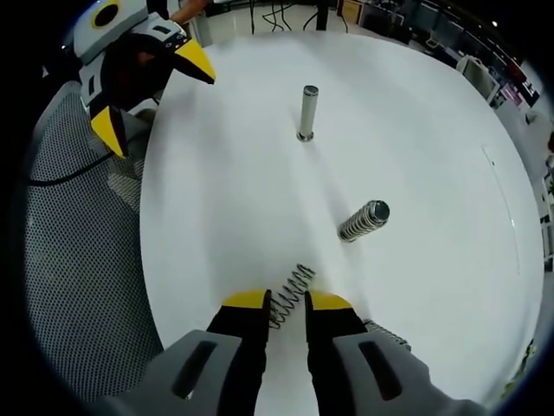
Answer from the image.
Say the depth of the sprung pin at (363,221).
9.9 centimeters

Which would the camera see as farther away: the bare pin at (307,113) or the spot at (194,135)?
the spot at (194,135)

What depth would a depth sensor at the camera report for the loose steel spring at (290,295)?
12.6 centimeters

Can you tell how far the spot at (280,284) is from the camera?
12.8 centimeters

Is the spot at (267,229) in excess of 6.9 centimeters from the lens? (yes/no)
yes

distance camera the spot at (235,130)
17.6 centimeters

Estimate the distance from the camera to the spot at (403,126).
18.0 centimeters

